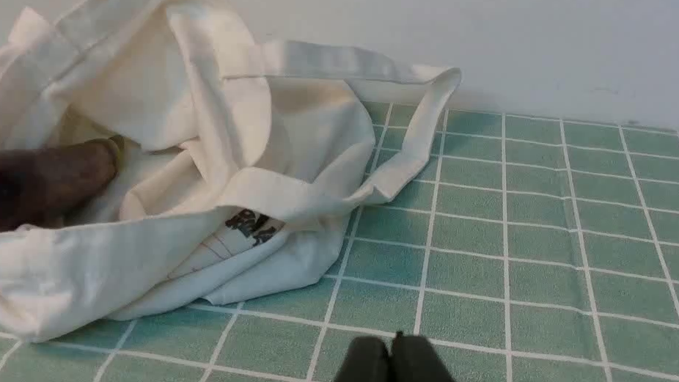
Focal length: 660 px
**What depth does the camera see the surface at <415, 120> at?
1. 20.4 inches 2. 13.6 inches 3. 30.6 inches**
1

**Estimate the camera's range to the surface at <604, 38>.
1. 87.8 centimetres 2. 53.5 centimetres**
2

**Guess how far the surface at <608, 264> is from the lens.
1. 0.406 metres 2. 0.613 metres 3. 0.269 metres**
1

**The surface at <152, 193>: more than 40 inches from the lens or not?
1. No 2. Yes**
1

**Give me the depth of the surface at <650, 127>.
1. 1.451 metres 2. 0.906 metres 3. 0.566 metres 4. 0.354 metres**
3

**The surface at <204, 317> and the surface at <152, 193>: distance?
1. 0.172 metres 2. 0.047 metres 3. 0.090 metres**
3

